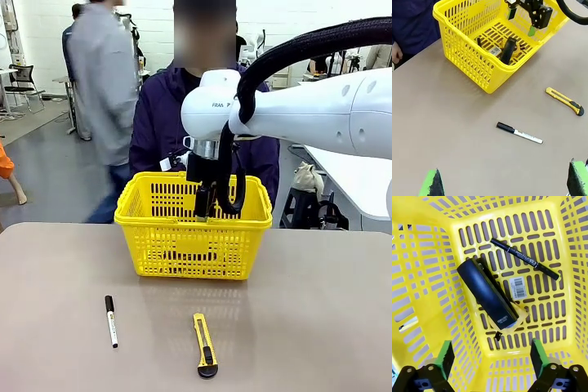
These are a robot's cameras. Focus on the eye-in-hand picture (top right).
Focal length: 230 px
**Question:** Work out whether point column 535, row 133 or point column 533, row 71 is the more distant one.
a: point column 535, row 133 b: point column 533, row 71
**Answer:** b: point column 533, row 71

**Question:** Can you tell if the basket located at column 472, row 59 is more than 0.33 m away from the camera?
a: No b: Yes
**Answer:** b: Yes

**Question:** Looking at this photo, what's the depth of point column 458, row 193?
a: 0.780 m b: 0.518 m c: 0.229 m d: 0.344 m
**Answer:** b: 0.518 m

